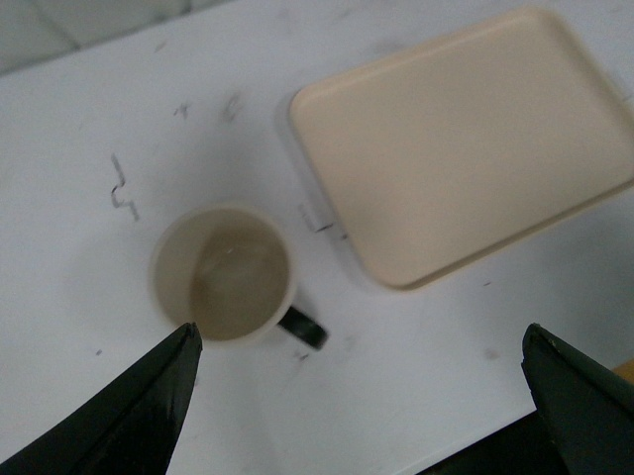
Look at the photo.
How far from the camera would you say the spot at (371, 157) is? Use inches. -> 15.1 in.
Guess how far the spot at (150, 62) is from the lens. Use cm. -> 41.7 cm.
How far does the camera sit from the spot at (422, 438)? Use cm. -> 30.6 cm.
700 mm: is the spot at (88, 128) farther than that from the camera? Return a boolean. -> False
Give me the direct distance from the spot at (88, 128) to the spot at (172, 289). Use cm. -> 22.0 cm.
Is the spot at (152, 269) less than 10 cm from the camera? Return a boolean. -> False
